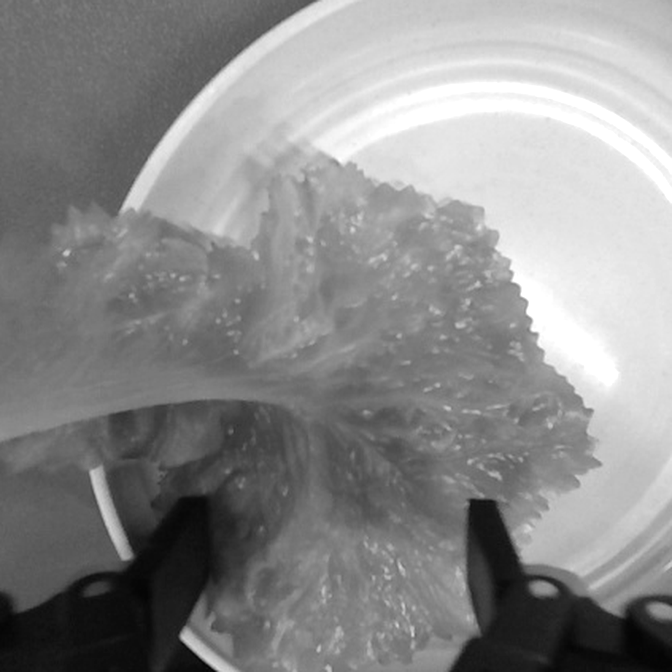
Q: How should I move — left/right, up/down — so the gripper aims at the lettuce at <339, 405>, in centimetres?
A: 0.2 cm to the right; 4.5 cm up.
